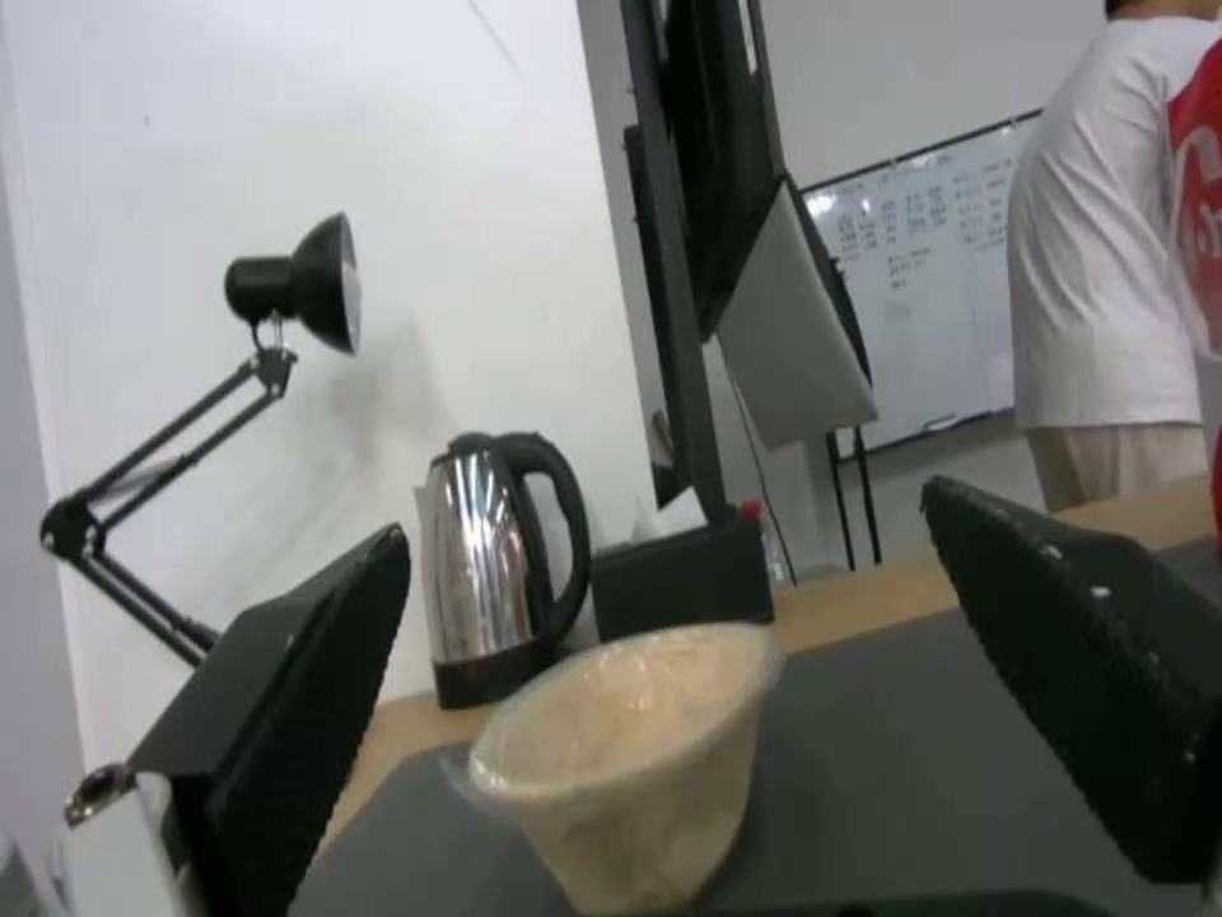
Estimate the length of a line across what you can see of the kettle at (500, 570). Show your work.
Real span ≈ 20.1 cm
Edges: (422, 572), (589, 568)
Span in the image = √((589 − 422)² + (572 − 568)²) = 167 px
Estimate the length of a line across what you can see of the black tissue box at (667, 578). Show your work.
Real span ≈ 20.7 cm
Edges: (593, 588), (766, 566)
Span in the image = √((766 − 593)² + (588 − 566)²) = 174 px
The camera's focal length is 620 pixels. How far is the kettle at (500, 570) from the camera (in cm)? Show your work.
Distance from the camera = focal length × real span / span in the image = 620 × 20.1 / 167 = 74.6 cm
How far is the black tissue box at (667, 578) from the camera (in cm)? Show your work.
Distance from the camera = focal length × real span / span in the image = 620 × 20.7 / 174 = 73.8 cm
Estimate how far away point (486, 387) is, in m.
0.869
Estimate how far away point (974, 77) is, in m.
2.643
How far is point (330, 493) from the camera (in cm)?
87.3
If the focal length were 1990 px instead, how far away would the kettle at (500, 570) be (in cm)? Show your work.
Distance from the camera = focal length × real span / span in the image = 1990 × 20.1 / 167 = 239.5 cm
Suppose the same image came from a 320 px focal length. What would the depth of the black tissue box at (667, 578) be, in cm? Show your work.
Distance from the camera = focal length × real span / span in the image = 320 × 20.7 / 174 = 38.1 cm
